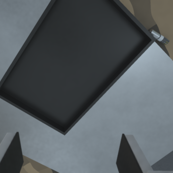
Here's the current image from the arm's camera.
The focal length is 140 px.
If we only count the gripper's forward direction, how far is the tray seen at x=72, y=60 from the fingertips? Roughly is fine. roughly 22 centimetres
